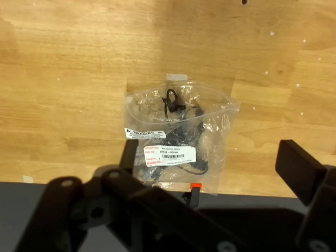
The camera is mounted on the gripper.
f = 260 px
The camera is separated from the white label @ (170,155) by 0.571 metres.
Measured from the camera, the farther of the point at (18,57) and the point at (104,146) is the point at (104,146).
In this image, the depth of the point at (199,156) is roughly 0.586 metres.
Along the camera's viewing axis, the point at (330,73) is 0.489 metres out.
